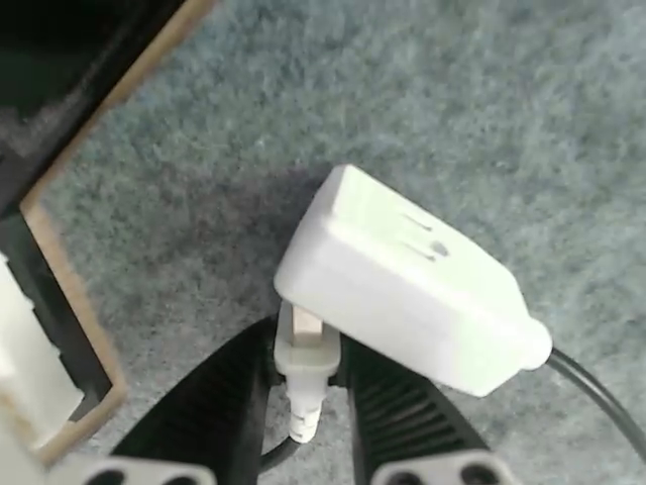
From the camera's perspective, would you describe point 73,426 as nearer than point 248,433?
No

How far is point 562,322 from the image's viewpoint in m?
0.112

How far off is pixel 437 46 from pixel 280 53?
0.030 m

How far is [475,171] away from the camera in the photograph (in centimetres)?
9.6

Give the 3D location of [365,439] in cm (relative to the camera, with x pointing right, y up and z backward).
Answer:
(0.6, -3.6, -8.3)

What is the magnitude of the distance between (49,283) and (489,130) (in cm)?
10.9

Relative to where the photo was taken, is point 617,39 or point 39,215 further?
point 39,215

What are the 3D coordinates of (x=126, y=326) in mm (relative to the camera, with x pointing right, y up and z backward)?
(-54, -22, -119)

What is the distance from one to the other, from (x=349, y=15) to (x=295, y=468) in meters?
0.129

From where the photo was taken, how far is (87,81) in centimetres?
9.1

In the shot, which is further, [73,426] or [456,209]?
[73,426]

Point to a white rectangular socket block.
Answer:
(404, 284)

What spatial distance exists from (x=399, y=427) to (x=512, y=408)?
2.18 inches

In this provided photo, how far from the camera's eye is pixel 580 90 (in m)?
0.088

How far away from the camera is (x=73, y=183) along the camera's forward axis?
0.103 m

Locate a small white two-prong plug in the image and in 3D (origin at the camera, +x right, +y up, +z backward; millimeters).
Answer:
(304,373), at (-7, -30, -104)

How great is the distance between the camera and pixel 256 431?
98 mm

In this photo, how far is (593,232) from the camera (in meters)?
0.101

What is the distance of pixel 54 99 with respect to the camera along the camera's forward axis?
9.2cm
